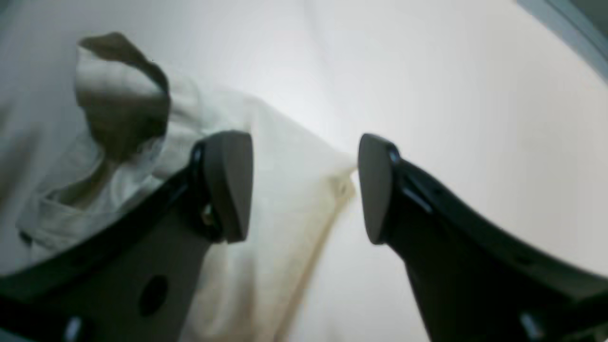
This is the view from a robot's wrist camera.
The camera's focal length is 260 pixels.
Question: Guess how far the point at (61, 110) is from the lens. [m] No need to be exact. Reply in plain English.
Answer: The depth is 0.25 metres.

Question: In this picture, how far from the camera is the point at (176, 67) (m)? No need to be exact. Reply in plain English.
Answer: I'd estimate 0.28 metres.

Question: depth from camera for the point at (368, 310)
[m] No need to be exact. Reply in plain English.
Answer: 0.21 metres.

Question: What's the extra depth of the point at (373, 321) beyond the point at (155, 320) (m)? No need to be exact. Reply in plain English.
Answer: Around 0.14 metres, I think.

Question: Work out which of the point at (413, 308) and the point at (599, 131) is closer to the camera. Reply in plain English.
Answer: The nearer one is the point at (413, 308).

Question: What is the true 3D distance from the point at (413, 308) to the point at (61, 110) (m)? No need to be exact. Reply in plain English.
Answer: I'd say 0.37 metres.

